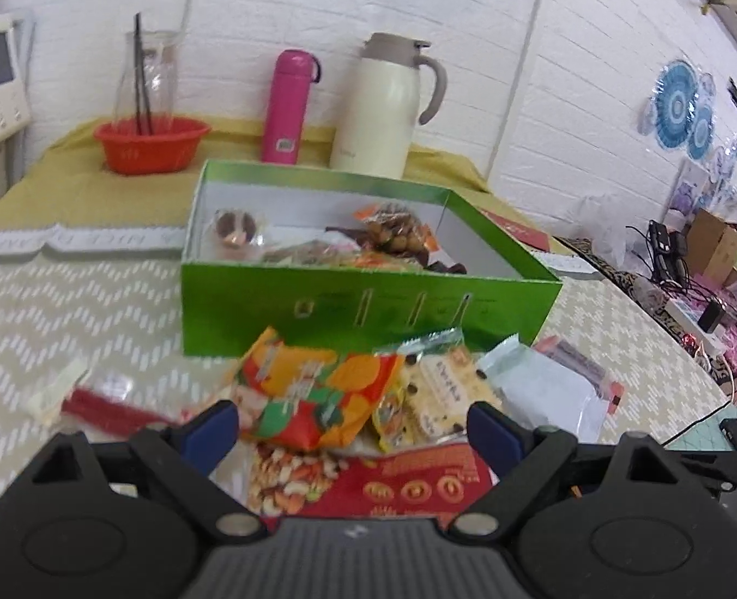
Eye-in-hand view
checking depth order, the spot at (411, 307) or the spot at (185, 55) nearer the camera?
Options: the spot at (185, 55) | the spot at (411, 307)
the spot at (411, 307)

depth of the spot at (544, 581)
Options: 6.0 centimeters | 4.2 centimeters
4.2 centimeters

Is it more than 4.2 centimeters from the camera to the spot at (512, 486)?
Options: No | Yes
Yes

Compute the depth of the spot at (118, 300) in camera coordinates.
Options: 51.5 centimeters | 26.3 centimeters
26.3 centimeters

